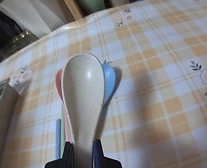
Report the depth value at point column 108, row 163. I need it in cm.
9.0cm.

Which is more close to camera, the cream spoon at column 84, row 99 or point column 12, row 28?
The cream spoon at column 84, row 99.

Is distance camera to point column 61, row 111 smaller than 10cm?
No.

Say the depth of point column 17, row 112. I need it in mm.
285mm.

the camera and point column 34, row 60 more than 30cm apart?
Yes.

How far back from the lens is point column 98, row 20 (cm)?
38.1cm.

